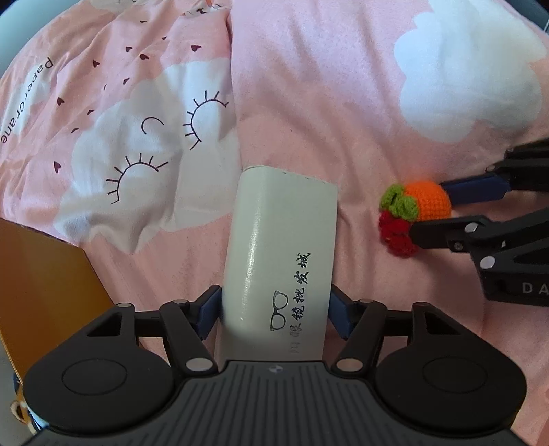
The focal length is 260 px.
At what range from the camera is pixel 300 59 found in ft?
0.634

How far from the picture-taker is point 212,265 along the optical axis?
184 millimetres

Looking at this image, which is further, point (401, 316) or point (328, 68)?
point (328, 68)

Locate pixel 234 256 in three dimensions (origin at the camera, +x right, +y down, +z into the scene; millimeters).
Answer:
(-19, 12, 120)

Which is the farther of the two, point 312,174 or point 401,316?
point 312,174

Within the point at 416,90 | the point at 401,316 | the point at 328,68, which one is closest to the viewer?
the point at 401,316

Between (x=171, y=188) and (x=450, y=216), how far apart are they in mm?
226

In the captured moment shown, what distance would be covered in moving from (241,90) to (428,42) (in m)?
0.177

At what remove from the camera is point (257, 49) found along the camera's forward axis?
211mm

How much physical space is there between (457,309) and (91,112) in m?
0.433

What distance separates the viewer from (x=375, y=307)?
96mm

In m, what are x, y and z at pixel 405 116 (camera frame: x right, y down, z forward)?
(0.099, -0.087, 0.163)

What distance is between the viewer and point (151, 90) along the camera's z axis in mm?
218

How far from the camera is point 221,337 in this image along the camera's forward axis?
0.378ft

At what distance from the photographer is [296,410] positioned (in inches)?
1.69

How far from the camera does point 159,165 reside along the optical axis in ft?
0.695

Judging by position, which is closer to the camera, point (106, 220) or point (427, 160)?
point (427, 160)

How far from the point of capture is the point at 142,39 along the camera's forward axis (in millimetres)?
259

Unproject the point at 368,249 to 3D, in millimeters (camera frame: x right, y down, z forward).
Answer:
(69, 14, 181)

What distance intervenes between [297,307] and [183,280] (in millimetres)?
103

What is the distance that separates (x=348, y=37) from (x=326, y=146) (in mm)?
103

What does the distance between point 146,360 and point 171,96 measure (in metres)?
0.251

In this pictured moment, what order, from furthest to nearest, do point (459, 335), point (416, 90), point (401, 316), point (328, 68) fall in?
point (328, 68) > point (416, 90) > point (401, 316) > point (459, 335)
